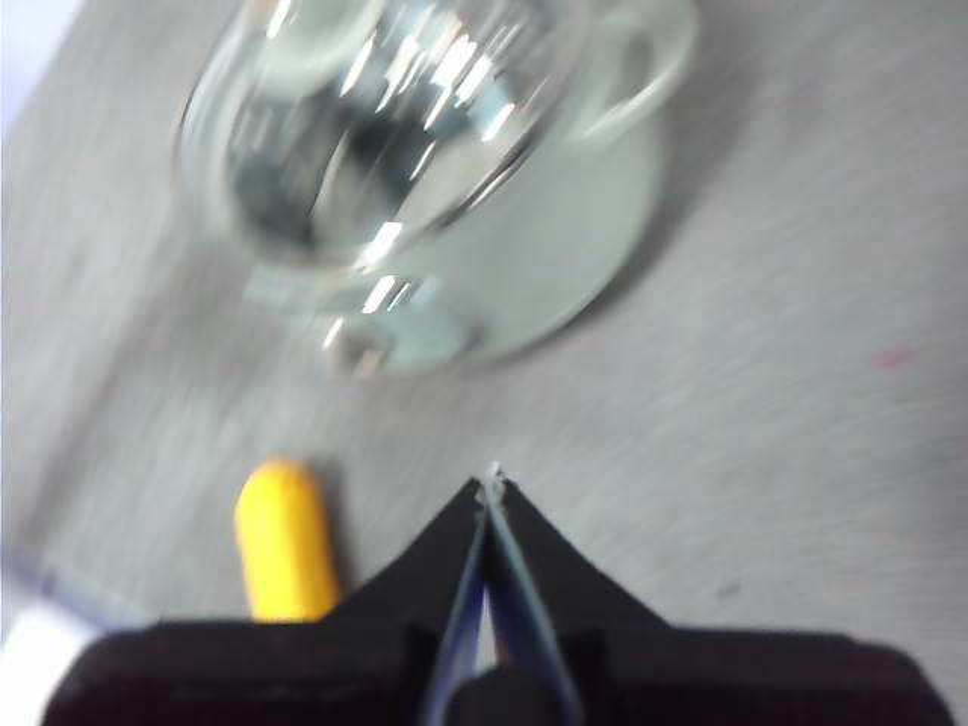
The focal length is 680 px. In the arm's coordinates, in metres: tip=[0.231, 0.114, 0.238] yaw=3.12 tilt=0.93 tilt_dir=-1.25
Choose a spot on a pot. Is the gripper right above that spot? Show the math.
Pot: pixel (499, 257)
Going straight down, the gripper lands at: (696, 644)
Gap right in the image ≈ -0.051 m
Gap up in the image ≈ 0.155 m
Image right, in the arm's axes = (cos(yaw), sin(yaw)) = (cos(3.12), sin(3.12)) = (-1.000, 0.022)
Image up, in the arm's axes = (-sin(yaw), cos(yaw)) = (-0.022, -1.000)
Move = gap right * image right + gap up * image up = -0.051 * (-1.000, 0.022) + 0.155 * (-0.022, -1.000) = (0.048, -0.156) m
New position = tip + move = (0.231, 0.114) + (0.048, -0.156) = (0.279, -0.042) m
Length of the move = sqrt(0.048^2 + (-0.156)^2) = 0.163 m
Lined up (within 0.02 m)? 0.163 >= 0.02, so no
